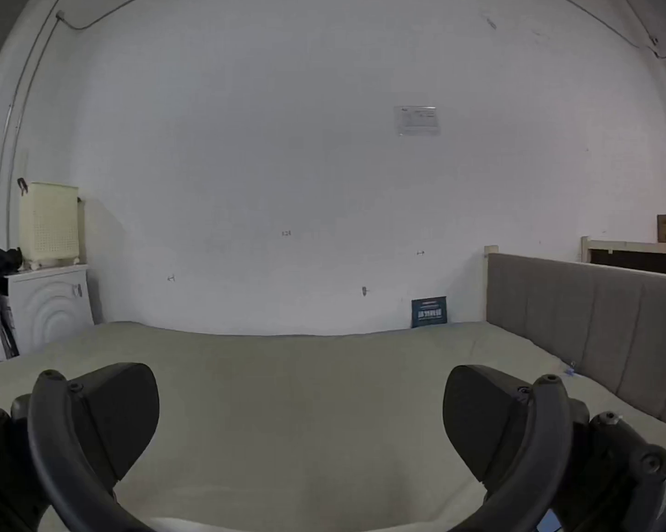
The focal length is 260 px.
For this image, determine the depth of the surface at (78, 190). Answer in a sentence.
The surface at (78, 190) sits about 116.3 cm away.

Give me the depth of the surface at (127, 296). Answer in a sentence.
It's about 123.1 cm away.

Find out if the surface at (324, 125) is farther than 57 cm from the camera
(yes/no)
Yes

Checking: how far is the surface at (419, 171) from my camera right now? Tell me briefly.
115.4 cm.

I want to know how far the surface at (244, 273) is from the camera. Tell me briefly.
120.4 cm or so.

